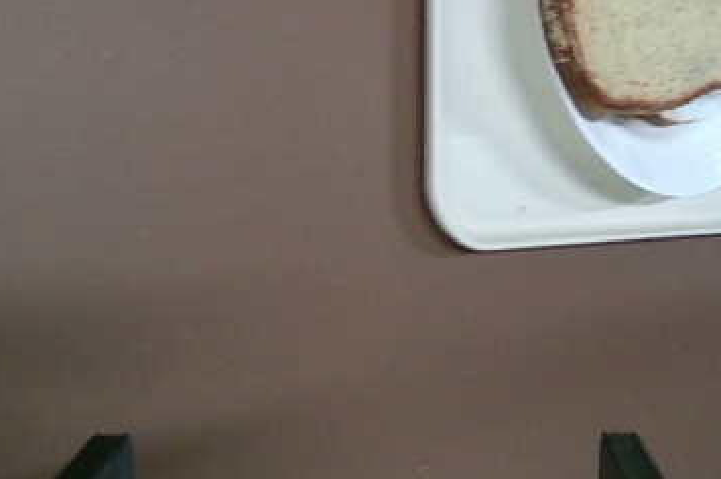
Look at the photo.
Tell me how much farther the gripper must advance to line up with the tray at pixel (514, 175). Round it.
25 cm
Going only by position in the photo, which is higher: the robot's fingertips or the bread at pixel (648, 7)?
the bread at pixel (648, 7)
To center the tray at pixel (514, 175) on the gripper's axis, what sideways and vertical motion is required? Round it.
6 cm to the right, 3 cm up
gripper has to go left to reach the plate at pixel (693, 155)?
no
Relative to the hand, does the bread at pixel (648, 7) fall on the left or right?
right
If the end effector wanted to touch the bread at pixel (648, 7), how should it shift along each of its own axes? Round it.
12 cm to the right, 11 cm up, 24 cm forward
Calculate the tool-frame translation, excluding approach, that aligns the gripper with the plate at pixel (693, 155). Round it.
18 cm to the right, 3 cm up
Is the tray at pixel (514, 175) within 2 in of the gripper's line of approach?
no
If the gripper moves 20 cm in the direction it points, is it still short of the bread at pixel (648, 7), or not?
yes
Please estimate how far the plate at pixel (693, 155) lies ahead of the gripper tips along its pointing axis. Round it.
33 cm
